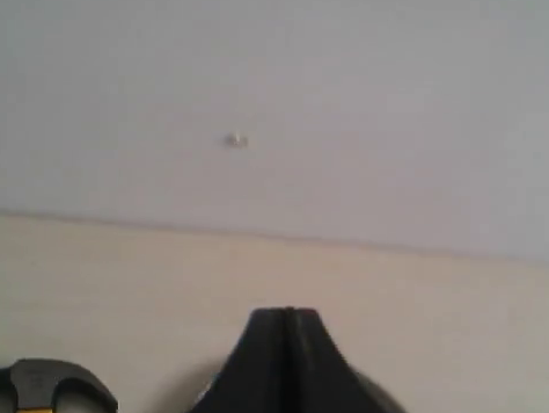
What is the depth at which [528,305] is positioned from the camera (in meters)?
0.61

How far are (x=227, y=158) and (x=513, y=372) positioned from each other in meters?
0.33

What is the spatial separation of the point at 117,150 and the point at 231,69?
0.13 metres

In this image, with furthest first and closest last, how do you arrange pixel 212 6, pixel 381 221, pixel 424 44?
pixel 381 221, pixel 424 44, pixel 212 6

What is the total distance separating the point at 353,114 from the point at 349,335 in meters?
0.20

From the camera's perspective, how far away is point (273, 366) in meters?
0.09

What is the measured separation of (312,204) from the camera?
578 mm

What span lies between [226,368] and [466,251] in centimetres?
60.7

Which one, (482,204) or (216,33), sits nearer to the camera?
(216,33)

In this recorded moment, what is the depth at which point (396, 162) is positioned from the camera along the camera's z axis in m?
0.55

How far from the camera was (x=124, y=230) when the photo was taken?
1.762 feet

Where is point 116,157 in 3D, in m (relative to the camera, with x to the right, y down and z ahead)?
(-0.139, -0.043, 0.503)

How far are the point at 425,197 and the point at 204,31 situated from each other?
0.958ft

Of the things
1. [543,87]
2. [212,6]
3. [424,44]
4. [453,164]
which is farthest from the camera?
[453,164]

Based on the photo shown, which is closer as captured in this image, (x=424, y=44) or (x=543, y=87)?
(x=424, y=44)

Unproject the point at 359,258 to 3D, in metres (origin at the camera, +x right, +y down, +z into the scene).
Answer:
(0.089, 0.054, 0.597)

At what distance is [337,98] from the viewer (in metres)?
0.48

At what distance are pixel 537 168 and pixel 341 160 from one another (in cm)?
20.7

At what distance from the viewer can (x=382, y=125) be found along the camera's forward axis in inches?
20.10

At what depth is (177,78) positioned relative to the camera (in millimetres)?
451

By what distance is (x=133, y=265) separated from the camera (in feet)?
1.68

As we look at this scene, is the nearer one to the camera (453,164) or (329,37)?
(329,37)

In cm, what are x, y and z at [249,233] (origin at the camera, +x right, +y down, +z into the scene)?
(-2.5, 2.8, 57.9)
